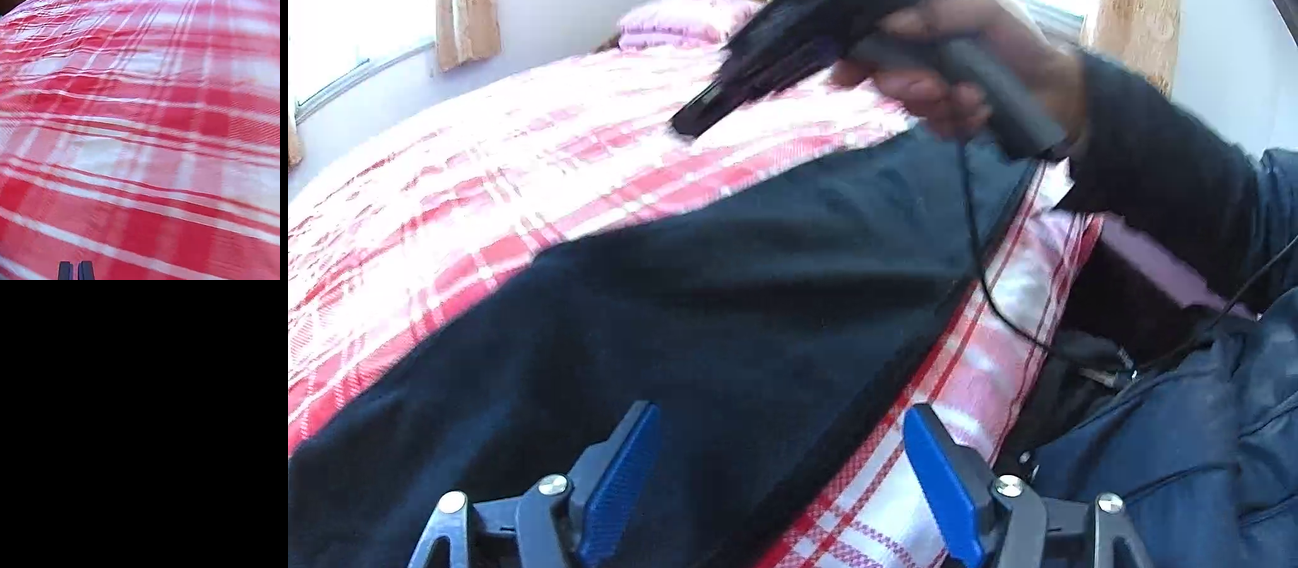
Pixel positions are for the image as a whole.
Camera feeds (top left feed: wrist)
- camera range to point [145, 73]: 328 millimeters
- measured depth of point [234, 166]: 213 millimeters
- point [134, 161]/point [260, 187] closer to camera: Point [260, 187]
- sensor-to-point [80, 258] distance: 173 millimeters
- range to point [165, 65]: 337 millimeters
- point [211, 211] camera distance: 187 millimeters
